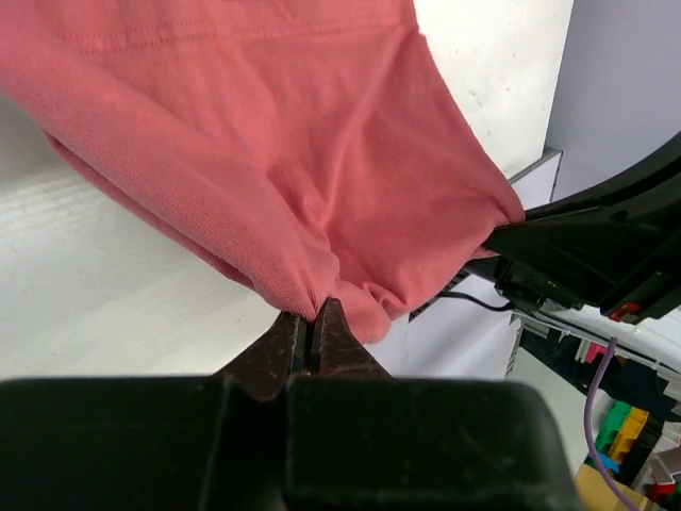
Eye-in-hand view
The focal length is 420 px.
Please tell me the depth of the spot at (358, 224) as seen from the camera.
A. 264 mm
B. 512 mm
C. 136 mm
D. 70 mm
A

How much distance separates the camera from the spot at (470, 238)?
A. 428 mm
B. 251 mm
B

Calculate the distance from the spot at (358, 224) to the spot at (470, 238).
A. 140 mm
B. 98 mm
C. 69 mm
C

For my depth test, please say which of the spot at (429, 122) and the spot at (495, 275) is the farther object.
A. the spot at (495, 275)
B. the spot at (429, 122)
A

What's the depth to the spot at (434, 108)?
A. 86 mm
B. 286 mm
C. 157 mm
B

